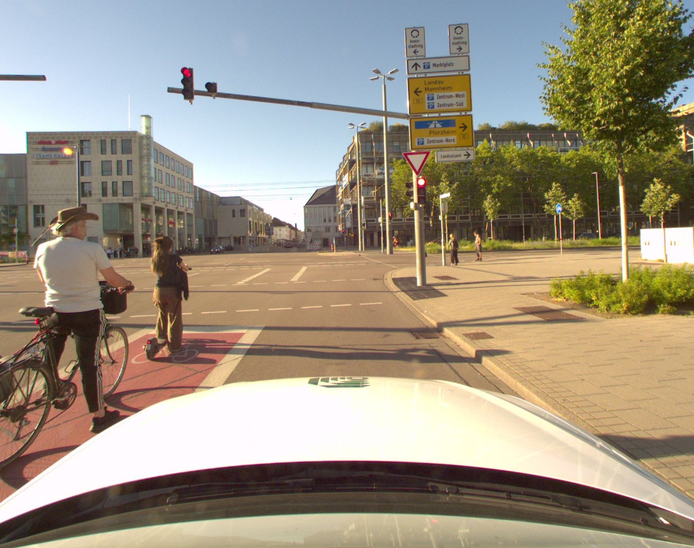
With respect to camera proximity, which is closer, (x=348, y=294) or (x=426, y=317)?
(x=426, y=317)

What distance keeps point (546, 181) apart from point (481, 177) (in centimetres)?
926

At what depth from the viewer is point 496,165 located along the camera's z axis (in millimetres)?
57422

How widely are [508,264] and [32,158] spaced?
240 feet

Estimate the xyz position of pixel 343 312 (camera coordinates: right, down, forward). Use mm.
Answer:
(-101, 767, 7612)

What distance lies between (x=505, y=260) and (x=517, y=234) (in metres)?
58.9

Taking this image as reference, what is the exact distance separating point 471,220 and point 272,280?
60.7 metres

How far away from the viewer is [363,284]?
12.2 meters

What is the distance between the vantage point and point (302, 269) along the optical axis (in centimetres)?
1835

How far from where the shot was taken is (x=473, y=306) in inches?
306

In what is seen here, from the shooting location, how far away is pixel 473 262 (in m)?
19.9

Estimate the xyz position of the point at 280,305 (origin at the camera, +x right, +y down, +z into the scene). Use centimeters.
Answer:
(-154, 71, 850)

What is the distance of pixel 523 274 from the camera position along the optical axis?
13.0 m

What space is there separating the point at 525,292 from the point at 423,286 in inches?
114

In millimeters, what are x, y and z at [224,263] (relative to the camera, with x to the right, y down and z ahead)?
(-8308, -703, 24595)

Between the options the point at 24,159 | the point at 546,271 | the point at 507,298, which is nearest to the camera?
the point at 507,298

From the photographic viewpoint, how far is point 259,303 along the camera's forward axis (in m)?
8.81

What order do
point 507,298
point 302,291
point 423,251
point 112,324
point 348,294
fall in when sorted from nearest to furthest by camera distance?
point 112,324 < point 507,298 < point 348,294 < point 302,291 < point 423,251

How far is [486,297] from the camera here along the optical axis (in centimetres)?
871

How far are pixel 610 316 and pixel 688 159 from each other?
90647mm

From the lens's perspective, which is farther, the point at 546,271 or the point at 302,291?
the point at 546,271

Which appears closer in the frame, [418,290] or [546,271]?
[418,290]

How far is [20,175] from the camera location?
57.0 meters
